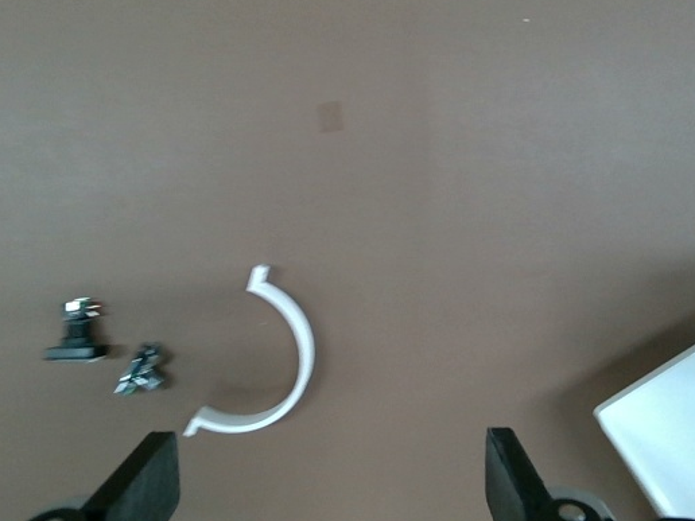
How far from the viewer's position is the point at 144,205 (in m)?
0.55

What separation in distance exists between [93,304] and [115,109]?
0.21 m

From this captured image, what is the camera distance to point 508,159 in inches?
20.24

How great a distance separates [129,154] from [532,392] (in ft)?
1.59

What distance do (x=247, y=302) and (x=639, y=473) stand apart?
0.40 metres

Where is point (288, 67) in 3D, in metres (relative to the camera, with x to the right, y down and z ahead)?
(-0.059, -0.194, 0.520)

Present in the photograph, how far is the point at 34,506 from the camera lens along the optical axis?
598mm

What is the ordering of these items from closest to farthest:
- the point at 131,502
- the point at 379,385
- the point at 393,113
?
the point at 131,502 → the point at 393,113 → the point at 379,385

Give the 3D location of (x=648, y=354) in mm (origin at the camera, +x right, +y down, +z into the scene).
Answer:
(311, 97, 528)

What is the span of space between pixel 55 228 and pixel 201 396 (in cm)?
23.5

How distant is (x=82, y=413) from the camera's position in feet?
1.91

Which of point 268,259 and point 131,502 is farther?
point 268,259

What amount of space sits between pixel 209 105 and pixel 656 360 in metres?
0.53

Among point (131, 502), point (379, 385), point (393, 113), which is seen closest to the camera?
point (131, 502)

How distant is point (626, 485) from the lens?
546 millimetres

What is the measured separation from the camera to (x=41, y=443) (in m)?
0.59

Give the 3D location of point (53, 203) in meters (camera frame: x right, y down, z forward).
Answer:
(-0.309, -0.060, 0.555)

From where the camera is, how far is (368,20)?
50.8 centimetres

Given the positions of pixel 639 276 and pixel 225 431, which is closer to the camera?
pixel 639 276

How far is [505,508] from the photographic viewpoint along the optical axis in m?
0.13

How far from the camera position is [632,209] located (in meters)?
0.51

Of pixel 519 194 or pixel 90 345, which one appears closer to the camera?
pixel 519 194

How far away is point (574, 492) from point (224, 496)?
14.88 inches
